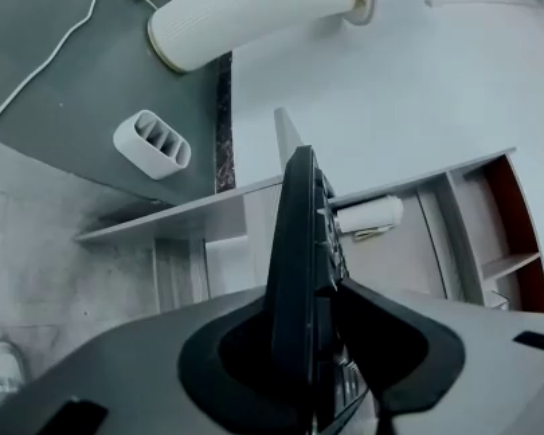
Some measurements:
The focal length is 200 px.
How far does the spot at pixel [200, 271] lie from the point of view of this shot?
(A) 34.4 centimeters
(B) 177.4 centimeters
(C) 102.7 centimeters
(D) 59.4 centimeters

D

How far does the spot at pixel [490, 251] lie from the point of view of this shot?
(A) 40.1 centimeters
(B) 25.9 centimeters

A

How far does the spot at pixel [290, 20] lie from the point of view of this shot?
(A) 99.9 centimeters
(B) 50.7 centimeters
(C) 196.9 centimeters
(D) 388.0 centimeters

B

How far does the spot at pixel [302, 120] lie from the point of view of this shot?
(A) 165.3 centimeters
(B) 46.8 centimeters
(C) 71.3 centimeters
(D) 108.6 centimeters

C

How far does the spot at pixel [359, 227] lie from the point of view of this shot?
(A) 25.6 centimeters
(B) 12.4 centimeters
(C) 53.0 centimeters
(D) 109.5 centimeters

C

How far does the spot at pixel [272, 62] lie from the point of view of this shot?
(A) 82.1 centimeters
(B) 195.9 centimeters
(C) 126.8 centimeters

A

